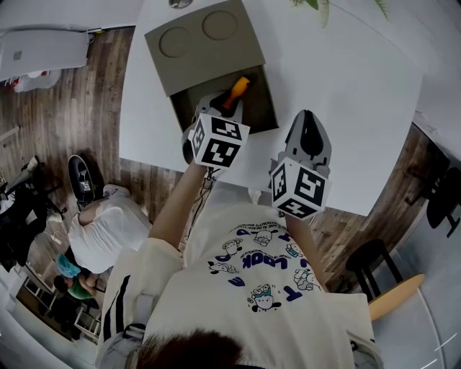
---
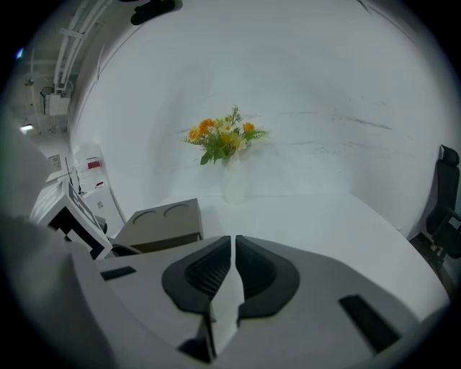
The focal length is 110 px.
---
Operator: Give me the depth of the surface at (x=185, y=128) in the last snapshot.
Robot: about 40.2 centimeters
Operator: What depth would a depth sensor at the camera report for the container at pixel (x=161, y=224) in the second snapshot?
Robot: about 24.1 centimeters
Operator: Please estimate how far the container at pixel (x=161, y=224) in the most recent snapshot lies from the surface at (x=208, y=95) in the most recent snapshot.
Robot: about 45.7 centimeters
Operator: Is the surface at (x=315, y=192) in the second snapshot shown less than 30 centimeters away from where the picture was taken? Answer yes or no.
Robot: no
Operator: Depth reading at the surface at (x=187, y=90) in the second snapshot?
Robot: about 34.2 centimeters
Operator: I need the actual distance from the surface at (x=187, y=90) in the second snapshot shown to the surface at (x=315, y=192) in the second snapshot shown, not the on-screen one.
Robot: about 66.4 centimeters
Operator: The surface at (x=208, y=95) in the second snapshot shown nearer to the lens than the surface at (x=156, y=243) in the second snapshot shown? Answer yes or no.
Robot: no
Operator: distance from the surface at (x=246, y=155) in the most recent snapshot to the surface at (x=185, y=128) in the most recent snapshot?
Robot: about 27.4 centimeters
